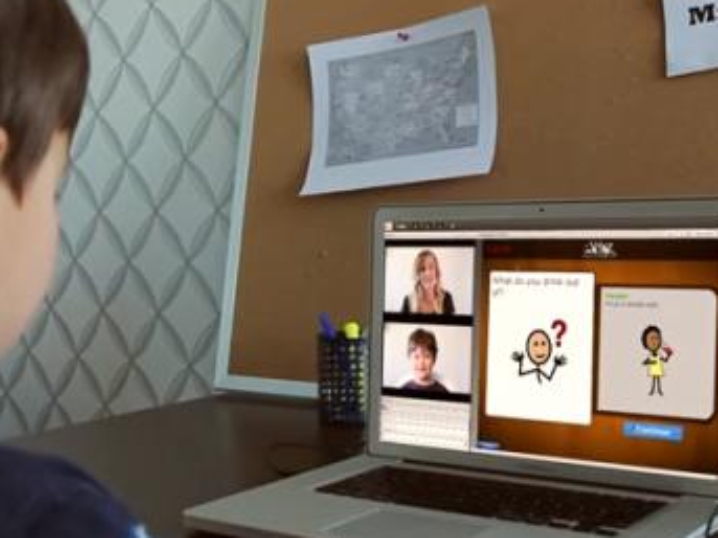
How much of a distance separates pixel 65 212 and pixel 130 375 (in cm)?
27

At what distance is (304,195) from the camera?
1.37 m

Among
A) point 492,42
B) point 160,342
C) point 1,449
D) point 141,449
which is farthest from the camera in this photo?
point 160,342

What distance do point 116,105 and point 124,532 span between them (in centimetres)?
126

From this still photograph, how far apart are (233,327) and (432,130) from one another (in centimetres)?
37

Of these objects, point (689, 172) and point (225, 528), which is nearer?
point (225, 528)

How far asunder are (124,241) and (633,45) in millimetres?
787

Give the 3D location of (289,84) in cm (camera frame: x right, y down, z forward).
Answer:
(-9, -23, 140)

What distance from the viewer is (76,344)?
165 centimetres

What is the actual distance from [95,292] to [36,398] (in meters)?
0.20

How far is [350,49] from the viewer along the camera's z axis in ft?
4.41

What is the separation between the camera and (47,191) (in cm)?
54

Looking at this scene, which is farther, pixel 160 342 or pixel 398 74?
pixel 160 342

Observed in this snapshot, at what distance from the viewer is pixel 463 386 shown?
936 millimetres

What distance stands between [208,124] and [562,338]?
0.77 metres

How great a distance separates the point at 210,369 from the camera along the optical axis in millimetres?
1506

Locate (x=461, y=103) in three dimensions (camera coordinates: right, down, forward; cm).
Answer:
(12, -19, 125)

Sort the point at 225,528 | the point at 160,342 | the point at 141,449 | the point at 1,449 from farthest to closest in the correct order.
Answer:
the point at 160,342, the point at 141,449, the point at 225,528, the point at 1,449

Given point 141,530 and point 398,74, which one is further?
point 398,74

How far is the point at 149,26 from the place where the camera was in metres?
1.58

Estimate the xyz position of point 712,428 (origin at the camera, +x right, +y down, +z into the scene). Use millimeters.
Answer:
(261, 118, 817)

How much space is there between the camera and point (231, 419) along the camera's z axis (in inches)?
47.4

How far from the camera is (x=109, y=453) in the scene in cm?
103
